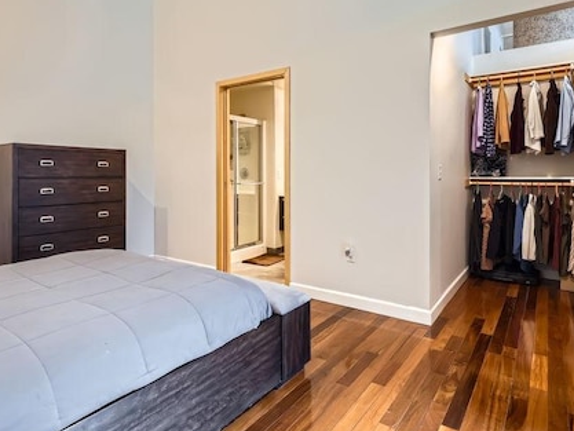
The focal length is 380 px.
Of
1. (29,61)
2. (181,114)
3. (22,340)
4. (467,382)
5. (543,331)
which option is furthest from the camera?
(181,114)

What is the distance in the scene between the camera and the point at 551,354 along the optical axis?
7.69 ft

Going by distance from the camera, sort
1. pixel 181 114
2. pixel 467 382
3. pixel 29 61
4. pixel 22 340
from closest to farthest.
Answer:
pixel 22 340 < pixel 467 382 < pixel 29 61 < pixel 181 114

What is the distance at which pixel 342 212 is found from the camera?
304 centimetres

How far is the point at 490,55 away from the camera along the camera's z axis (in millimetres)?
4073

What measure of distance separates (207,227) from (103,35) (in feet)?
7.51

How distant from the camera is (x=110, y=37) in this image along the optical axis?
12.6 ft

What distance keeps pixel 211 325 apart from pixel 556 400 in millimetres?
1645

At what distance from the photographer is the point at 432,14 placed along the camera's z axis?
2.51m

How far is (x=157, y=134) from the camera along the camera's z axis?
14.1ft

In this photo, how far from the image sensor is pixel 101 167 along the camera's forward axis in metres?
3.39

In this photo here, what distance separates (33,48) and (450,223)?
398 cm

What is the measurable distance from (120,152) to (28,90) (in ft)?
3.06

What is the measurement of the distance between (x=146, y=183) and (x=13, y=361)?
3488 mm

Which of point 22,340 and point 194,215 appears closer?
point 22,340

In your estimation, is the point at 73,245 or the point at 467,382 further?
the point at 73,245

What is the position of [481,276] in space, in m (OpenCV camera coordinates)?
(1.96, 0.60, 4.03)

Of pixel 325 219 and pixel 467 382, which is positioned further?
pixel 325 219

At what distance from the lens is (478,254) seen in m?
3.95

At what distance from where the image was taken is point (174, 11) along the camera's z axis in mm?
4003

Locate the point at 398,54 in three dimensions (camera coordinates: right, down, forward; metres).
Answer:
(0.79, -1.15, 2.68)

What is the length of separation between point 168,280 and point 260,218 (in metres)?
3.47

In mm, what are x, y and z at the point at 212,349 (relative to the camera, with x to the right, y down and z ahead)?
(-288, 505, 1487)
